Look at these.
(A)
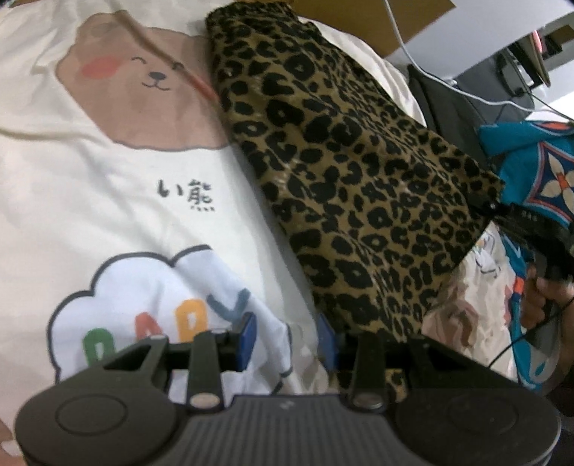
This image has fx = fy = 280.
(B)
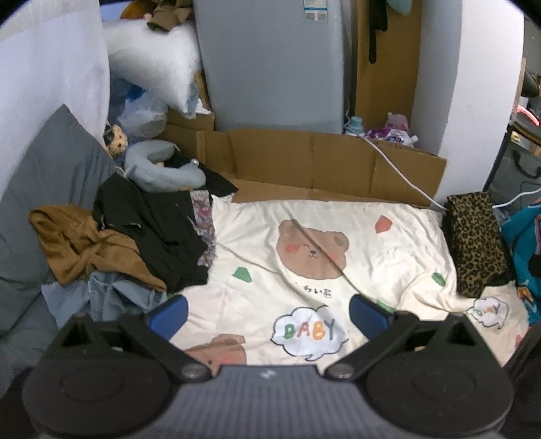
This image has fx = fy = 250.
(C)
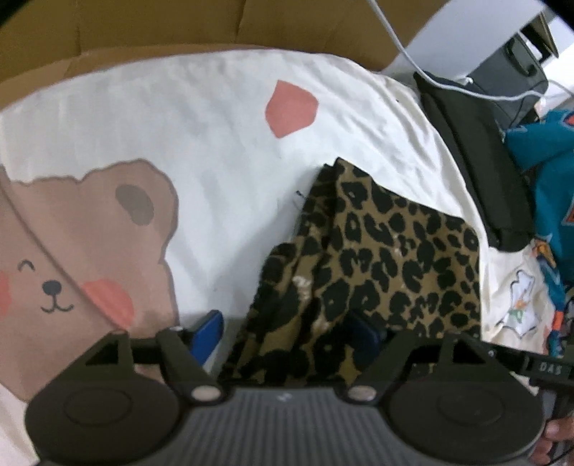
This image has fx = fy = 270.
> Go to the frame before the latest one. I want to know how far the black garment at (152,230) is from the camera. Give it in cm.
57.4
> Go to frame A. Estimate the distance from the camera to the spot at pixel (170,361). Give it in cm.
8.1
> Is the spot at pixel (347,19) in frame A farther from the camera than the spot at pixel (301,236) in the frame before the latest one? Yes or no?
no
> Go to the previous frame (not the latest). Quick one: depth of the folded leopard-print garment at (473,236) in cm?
52.0
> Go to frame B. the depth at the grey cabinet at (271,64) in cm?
59.1
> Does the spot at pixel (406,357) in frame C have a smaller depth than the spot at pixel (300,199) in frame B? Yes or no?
yes
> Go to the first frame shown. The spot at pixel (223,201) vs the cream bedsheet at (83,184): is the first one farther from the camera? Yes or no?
yes
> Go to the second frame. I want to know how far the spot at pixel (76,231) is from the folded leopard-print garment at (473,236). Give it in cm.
103.1
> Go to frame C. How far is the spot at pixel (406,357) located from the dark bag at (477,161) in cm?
31.9
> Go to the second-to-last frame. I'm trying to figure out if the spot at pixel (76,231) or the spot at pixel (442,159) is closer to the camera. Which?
spot at pixel (76,231)
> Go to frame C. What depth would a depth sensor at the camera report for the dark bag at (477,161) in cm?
26.1
